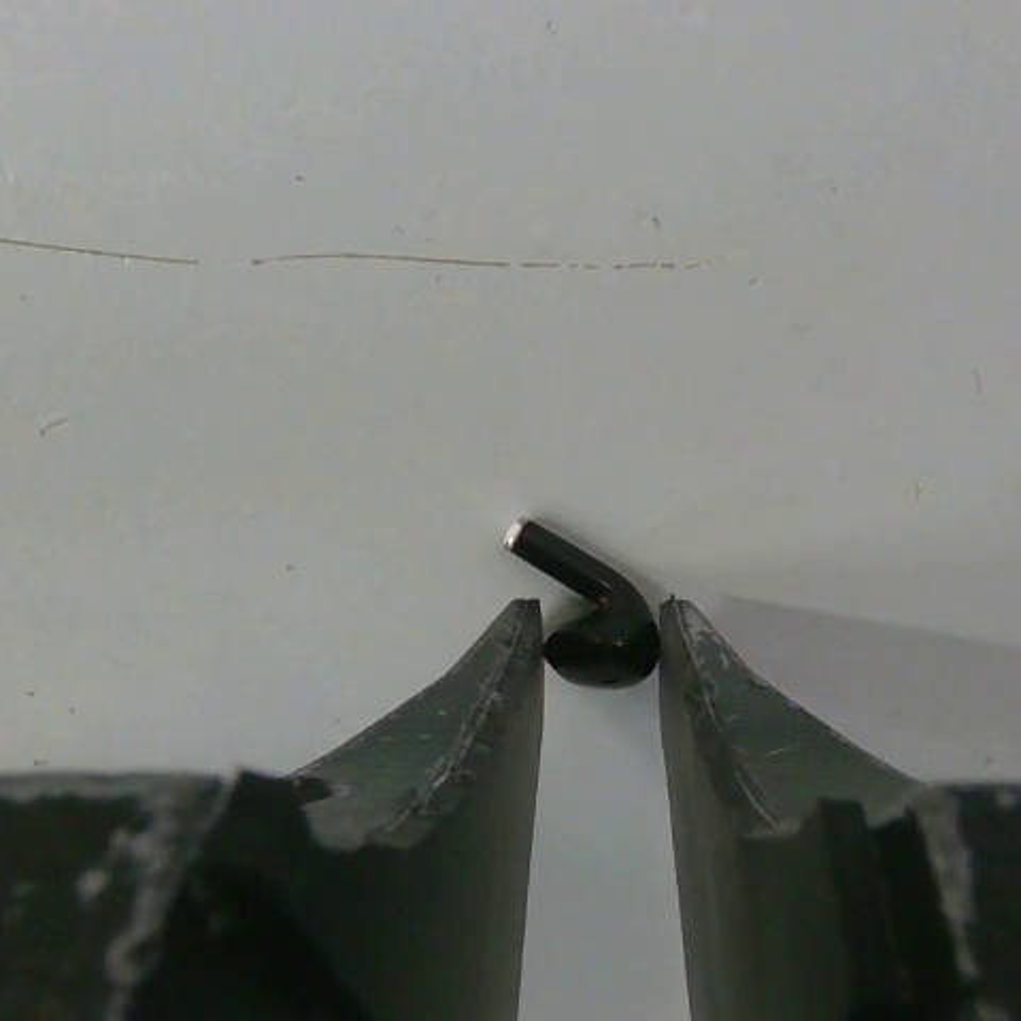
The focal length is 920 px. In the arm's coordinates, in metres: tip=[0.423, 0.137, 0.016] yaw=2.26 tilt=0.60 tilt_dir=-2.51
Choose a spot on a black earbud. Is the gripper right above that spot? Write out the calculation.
Black earbud: at (605, 647)
Spot straight below the gripper: (600, 619)
Offset right in the picture: about 0.001 m
Offset up in the picture: about -0.003 m
Picture right, in the arm's axes = (cos(yaw), sin(yaw)) = (cos(2.26), sin(2.26)) = (-0.636, 0.772)
Picture up, in the arm's axes = (-sin(yaw), cos(yaw)) = (-0.772, -0.636)
Move = offset right * picture right + offset up * picture up = 0.001 * (-0.636, 0.772) + (-0.003) * (-0.772, -0.636) = (0.002, 0.003) m
Target = tip + move = (0.423, 0.137) + (0.002, 0.003) = (0.425, 0.140) m
Length of the move = sqrt(0.002^2 + 0.003^2) = 0.004 m
Lined up (within 0.02 m)? 0.004 < 0.02, so yes
